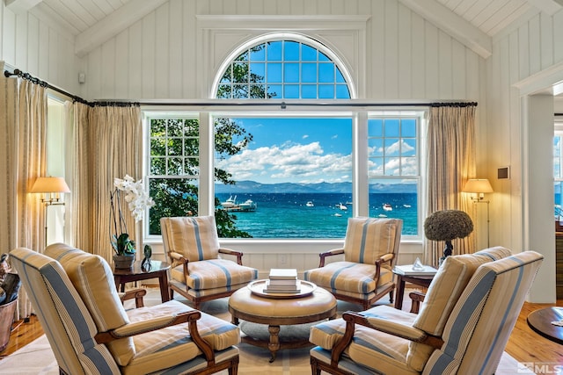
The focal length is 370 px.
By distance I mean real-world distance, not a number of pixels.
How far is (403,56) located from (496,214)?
241 cm

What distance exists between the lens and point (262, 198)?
8.84m

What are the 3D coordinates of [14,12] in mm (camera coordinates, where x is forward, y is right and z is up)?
(3719, -2680, 1757)

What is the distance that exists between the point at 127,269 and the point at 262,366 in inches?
61.9

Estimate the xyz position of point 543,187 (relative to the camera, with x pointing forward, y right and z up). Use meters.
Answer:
(4.20, 2.97, 0.00)

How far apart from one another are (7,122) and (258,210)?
20.1 ft

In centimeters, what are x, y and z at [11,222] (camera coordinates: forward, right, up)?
(346, -252, -33)

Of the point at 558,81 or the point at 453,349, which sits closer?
the point at 453,349

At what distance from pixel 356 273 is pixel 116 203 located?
320 centimetres

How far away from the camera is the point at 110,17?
479 centimetres

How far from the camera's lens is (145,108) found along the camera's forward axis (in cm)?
495

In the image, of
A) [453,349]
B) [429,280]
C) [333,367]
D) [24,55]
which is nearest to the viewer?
[453,349]

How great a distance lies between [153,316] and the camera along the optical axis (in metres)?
2.27

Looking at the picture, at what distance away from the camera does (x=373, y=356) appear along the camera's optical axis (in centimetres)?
199

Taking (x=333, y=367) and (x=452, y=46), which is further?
(x=452, y=46)

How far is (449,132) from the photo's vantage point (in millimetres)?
4891

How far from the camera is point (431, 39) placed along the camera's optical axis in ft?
16.3

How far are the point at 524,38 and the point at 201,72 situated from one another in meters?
3.92

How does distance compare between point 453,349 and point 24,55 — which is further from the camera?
point 24,55

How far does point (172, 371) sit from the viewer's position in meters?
2.01

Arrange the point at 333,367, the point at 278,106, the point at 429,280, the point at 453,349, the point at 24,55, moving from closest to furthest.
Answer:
the point at 453,349 < the point at 333,367 < the point at 429,280 < the point at 24,55 < the point at 278,106

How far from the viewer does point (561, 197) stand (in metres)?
5.90

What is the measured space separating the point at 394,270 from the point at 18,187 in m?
3.74
